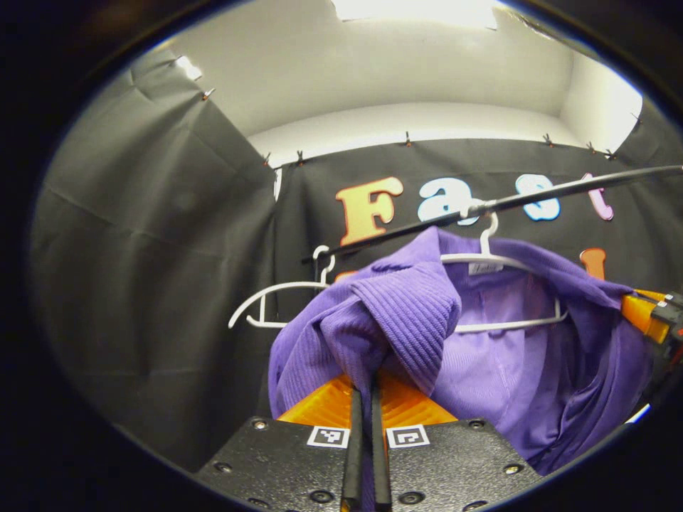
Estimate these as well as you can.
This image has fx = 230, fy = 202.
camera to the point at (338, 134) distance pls 176.8cm
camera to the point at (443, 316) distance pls 11.1cm
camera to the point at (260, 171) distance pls 93.4cm
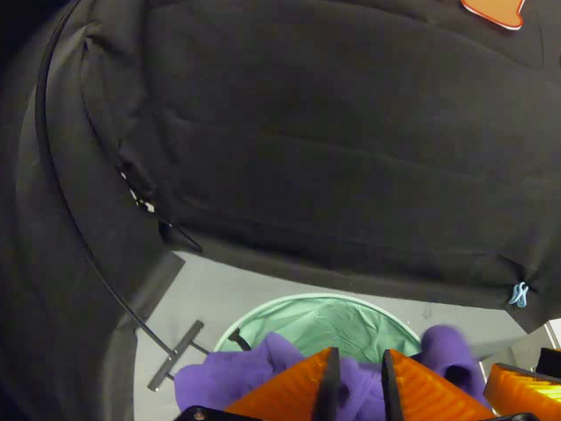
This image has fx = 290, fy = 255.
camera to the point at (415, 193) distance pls 68.3cm
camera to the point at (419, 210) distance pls 71.6cm
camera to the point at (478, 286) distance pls 83.4cm
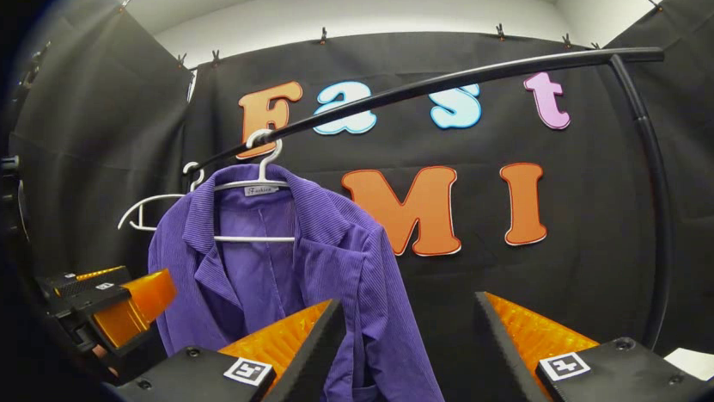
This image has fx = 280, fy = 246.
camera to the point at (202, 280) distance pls 37.3cm
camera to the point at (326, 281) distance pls 40.9cm
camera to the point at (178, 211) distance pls 42.1cm
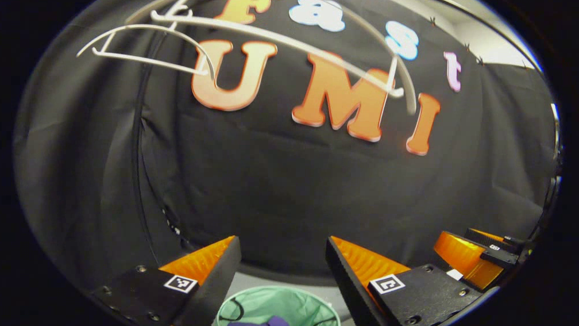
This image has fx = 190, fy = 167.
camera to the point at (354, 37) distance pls 50.3cm
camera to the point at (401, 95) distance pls 59.1cm
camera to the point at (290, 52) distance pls 54.3cm
